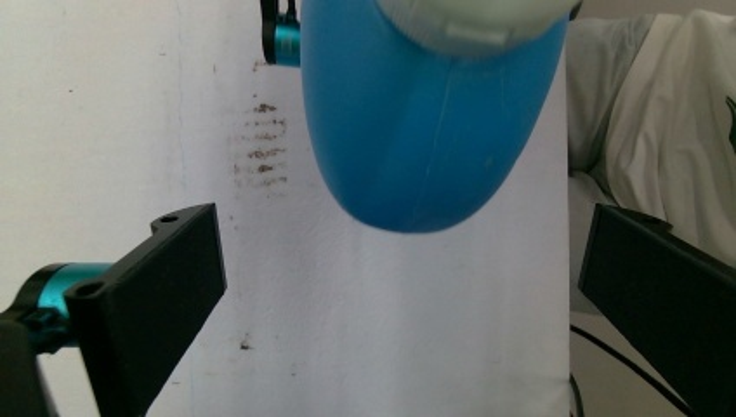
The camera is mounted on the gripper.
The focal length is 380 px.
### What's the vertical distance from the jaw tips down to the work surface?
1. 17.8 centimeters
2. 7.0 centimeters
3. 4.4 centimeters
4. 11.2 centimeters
1. 17.8 centimeters

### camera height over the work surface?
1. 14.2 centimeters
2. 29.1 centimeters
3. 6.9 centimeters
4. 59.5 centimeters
2. 29.1 centimeters

